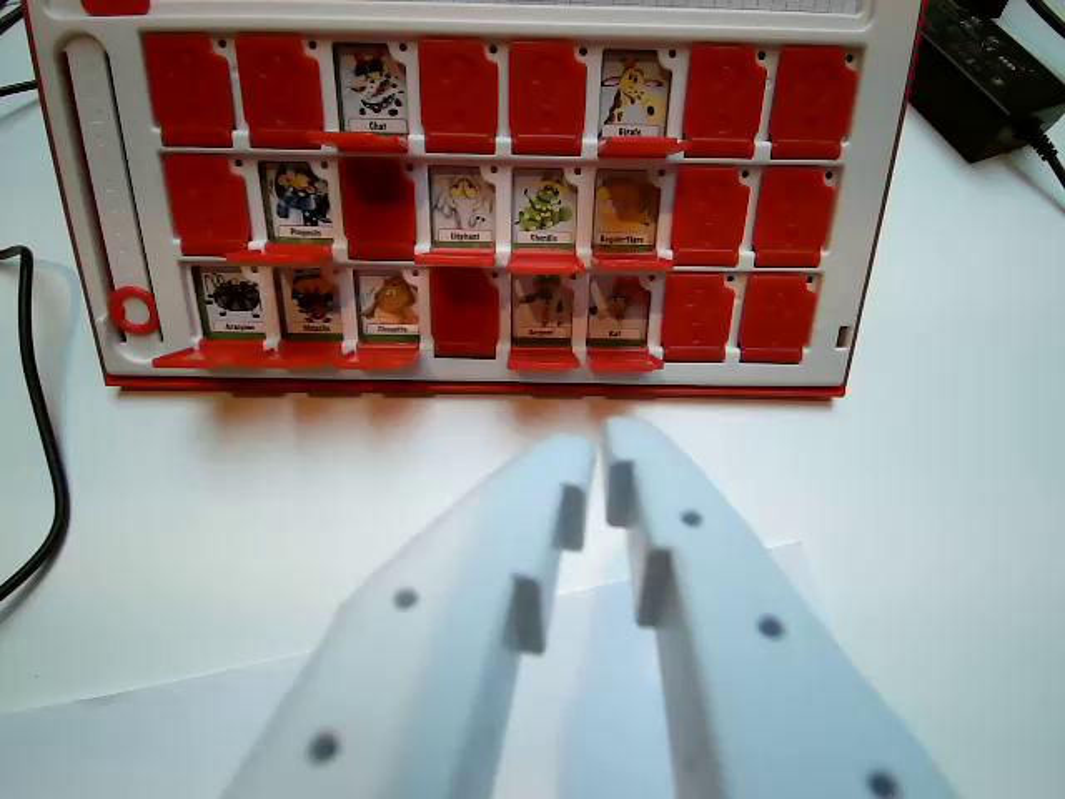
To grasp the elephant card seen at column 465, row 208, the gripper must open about 1 in.
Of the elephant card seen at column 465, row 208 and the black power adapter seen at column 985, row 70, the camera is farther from the black power adapter.
